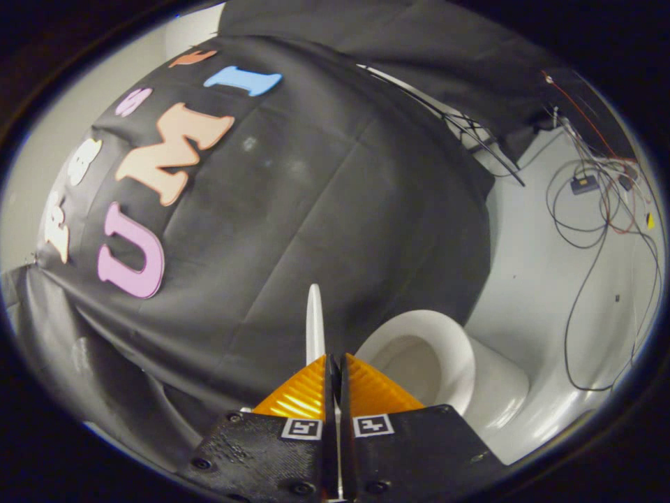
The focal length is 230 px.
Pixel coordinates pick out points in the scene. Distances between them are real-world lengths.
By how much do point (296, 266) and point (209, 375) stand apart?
49.5 centimetres

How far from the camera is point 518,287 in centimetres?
46.4

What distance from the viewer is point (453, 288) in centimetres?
58.7

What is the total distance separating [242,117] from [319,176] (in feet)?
1.101

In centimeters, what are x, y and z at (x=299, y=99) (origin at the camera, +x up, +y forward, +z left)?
(53.0, 52.2, 11.0)

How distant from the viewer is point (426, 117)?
2.107ft

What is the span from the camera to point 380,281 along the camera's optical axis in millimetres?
558

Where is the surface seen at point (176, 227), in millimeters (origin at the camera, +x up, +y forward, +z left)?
(80, 510, 444)

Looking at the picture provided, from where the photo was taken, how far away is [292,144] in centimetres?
53.0

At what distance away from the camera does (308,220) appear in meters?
0.539

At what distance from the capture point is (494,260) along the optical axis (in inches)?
23.79

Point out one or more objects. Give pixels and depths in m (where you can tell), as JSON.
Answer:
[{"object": "white toilet lid", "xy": [314, 321]}, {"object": "small black box", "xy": [583, 184]}, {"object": "black cloth wall", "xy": [306, 209], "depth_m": 0.539}, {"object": "white toilet seat ring", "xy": [445, 342]}, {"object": "white wall", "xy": [529, 265], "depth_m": 0.464}]

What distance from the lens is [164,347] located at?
504mm

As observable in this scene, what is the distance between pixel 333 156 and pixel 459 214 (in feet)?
1.395

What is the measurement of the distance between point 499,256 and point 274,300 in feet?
2.303
